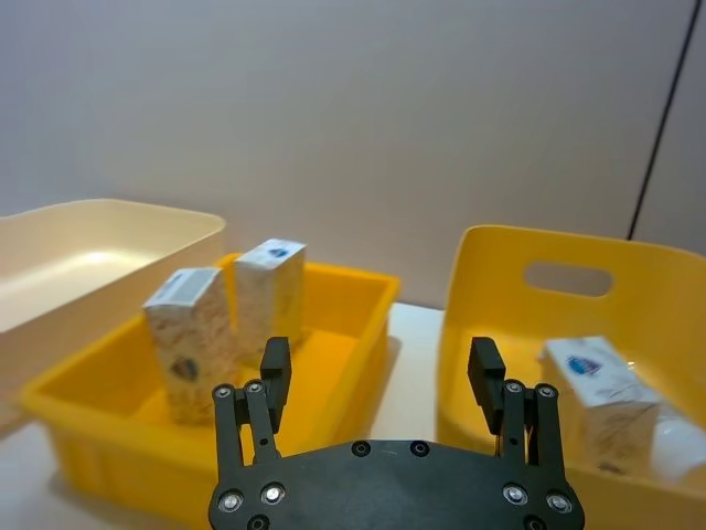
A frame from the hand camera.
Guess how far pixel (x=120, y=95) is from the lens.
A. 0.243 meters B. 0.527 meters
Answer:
B.
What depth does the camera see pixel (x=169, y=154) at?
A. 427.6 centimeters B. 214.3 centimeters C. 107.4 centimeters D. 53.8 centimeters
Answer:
D.
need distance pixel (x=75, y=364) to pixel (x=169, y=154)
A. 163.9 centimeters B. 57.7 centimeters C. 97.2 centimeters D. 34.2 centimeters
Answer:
D.
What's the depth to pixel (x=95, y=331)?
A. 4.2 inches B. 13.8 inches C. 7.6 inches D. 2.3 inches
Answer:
B.
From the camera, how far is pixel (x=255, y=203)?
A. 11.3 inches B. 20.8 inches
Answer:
B.
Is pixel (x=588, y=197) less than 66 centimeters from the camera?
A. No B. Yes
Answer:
B.
